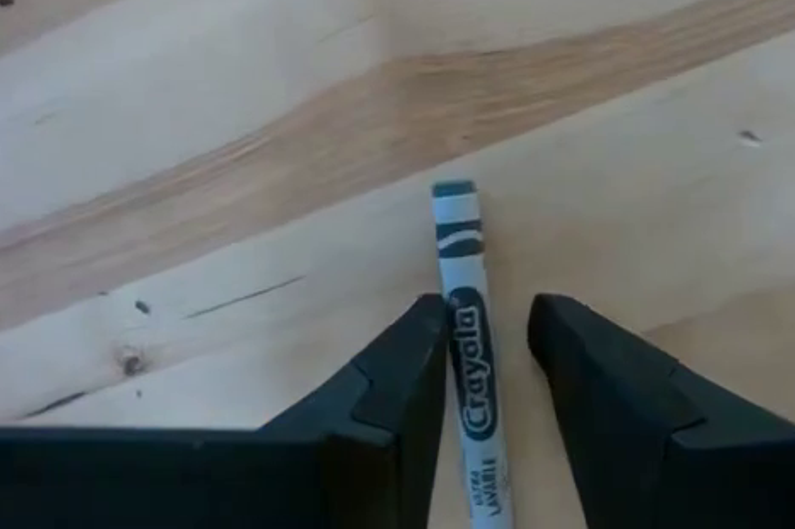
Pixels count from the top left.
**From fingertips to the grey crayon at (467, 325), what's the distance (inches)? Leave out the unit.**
0.7

